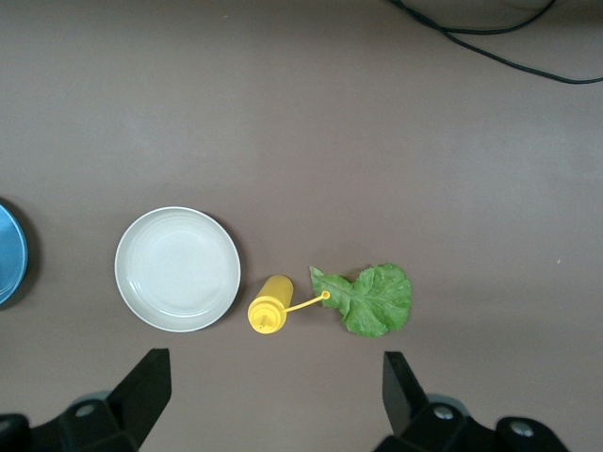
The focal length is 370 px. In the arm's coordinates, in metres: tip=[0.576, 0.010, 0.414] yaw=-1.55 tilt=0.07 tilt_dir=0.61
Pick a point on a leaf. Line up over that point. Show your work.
Leaf: pixel (373, 303)
Where the gripper would land: (305, 250)
Error right in the picture: about 0.105 m
Error up in the picture: about -0.082 m
Picture right, in the arm's axes = (cos(yaw), sin(yaw)) = (cos(-1.55), sin(-1.55)) = (0.021, -1.000)
Picture up, in the arm's axes = (-sin(yaw), cos(yaw)) = (1.000, 0.021)
Move = error right * picture right + error up * picture up = 0.105 * (0.021, -1.000) + (-0.082) * (1.000, 0.021) = (-0.080, -0.107) m
Goal = tip + move = (0.576, 0.010) + (-0.080, -0.107) = (0.496, -0.097) m
Length of the move = sqrt((-0.080)^2 + (-0.107)^2) = 0.134 m
Lined up already (within 0.02 m)? 0.134 >= 0.02, so no
